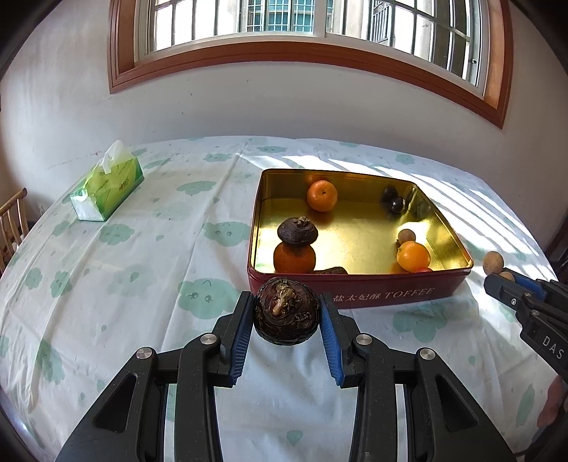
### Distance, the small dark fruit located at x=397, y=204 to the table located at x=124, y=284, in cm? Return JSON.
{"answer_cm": 37.9}

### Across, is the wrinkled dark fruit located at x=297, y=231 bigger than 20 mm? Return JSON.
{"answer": true}

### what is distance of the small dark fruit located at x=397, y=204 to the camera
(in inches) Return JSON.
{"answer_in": 11.7}

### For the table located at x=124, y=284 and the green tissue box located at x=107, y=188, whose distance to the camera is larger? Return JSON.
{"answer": "green tissue box"}

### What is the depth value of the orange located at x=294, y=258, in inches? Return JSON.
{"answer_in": 7.7}

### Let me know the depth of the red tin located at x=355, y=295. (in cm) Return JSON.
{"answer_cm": 17.6}

